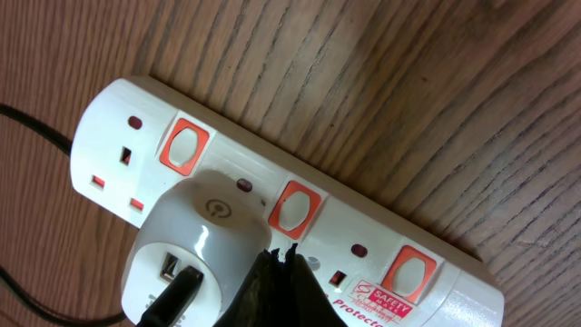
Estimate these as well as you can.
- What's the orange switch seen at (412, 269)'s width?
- ~1.6 centimetres.
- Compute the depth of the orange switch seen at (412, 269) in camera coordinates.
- ~12.0 centimetres.
